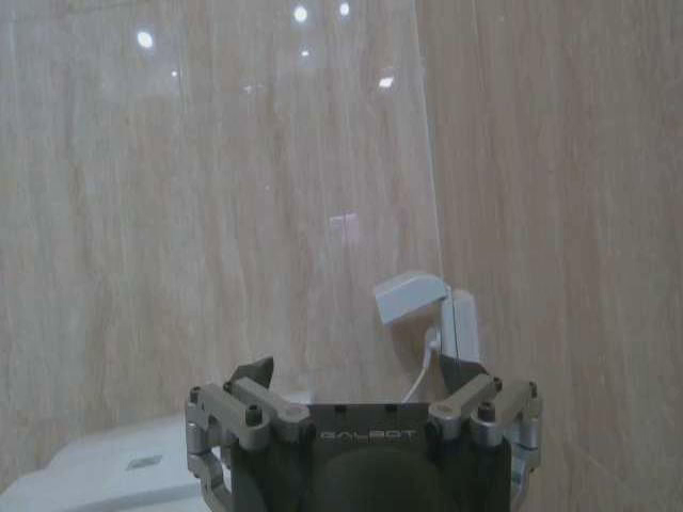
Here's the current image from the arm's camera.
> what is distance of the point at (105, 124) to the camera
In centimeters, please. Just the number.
71.5
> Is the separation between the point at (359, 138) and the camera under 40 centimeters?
No
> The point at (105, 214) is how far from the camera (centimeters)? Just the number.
70.2
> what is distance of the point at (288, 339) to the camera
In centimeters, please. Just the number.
70.3
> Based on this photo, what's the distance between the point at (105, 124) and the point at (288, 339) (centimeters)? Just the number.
50.8
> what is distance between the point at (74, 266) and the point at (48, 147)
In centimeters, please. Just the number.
19.5
